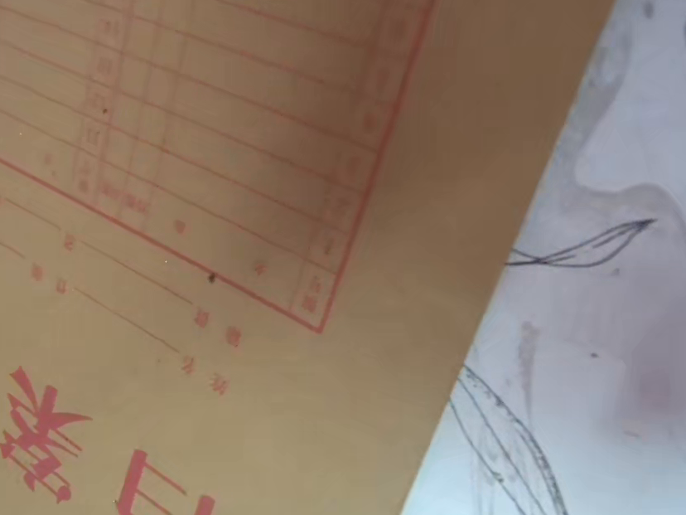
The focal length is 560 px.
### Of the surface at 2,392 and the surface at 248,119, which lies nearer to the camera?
Of the surface at 2,392 and the surface at 248,119, the one in front from the camera's view is the surface at 248,119.

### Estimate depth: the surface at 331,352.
The z-distance from the camera to the surface at 331,352 is 14.8 centimeters.

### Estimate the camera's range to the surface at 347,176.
From the viewpoint of this photo, the surface at 347,176 is 14.3 centimeters away.

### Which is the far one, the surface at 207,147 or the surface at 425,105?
Ranking the surface at 207,147 and the surface at 425,105 by depth, the farther comes out as the surface at 207,147.

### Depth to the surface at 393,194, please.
The surface at 393,194 sits 13.9 centimeters from the camera.

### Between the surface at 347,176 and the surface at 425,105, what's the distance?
The straight-line distance between the surface at 347,176 and the surface at 425,105 is 2.4 centimeters.

